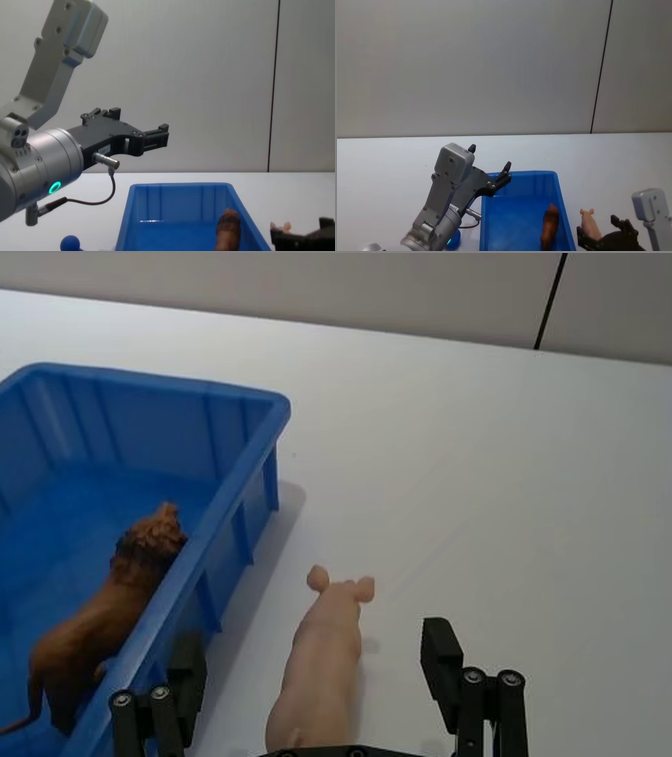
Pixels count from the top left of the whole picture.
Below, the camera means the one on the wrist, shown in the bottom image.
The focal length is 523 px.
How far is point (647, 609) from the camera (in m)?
0.27
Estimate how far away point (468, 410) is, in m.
0.42
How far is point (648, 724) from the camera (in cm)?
22.8
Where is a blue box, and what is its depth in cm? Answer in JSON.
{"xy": [3, 466], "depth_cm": 31.5}
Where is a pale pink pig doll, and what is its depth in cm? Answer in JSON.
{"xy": [325, 645], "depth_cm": 20.4}
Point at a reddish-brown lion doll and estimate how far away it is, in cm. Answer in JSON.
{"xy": [113, 614], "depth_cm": 21.3}
